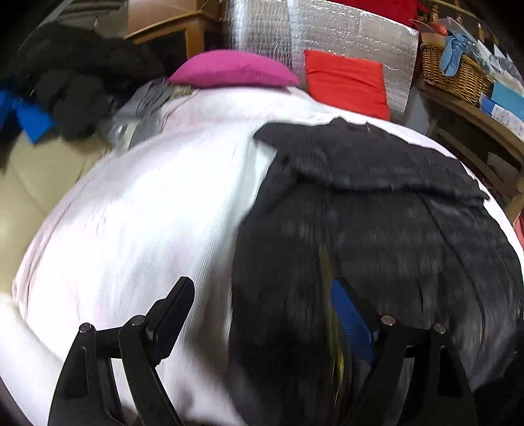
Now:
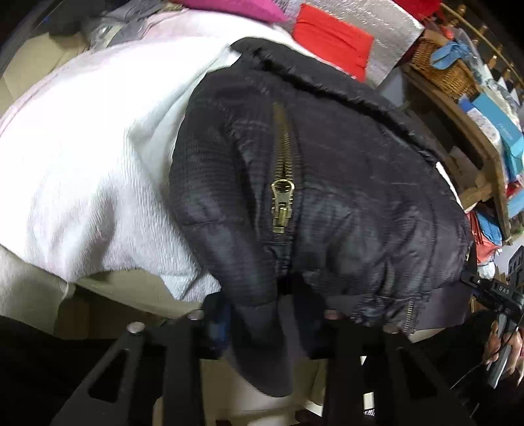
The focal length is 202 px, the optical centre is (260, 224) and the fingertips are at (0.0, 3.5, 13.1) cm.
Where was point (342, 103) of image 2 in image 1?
[386, 193]
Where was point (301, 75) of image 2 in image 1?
[338, 179]
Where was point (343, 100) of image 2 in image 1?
[386, 190]
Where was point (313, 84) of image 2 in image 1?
[353, 185]
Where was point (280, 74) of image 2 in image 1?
[316, 184]
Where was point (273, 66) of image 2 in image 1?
[307, 180]
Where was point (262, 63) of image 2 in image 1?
[293, 174]
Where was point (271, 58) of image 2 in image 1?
[303, 170]
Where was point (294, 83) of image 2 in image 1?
[332, 190]
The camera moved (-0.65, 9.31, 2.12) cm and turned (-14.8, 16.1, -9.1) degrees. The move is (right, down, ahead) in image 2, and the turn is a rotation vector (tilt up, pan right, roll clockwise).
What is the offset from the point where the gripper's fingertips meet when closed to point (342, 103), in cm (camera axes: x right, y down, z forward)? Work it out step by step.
Same point in image 1: (386, 193)
Lens distortion: too large to triangulate
Depth: about 22.9 cm
Right of the camera: about 11.5 cm
Down from the camera: about -17.1 cm
From the fingertips = (right, down, depth) - fingertips = (11.5, -17.1, 22.9) - (0.0, 3.5, 13.1) = (11.5, -20.6, 9.8) cm
If I closed now, would that point be between the fingertips? no
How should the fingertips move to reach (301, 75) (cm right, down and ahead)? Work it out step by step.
Same point in image 1: (338, 179)
Lens distortion: too large to triangulate
Depth: about 20.8 cm
Right of the camera: about 5.3 cm
Down from the camera: about -19.7 cm
From the fingertips = (right, down, depth) - fingertips = (5.3, -19.7, 20.8) - (0.0, 3.5, 13.1) = (5.3, -23.2, 7.7) cm
If I closed now, would that point be between the fingertips? no
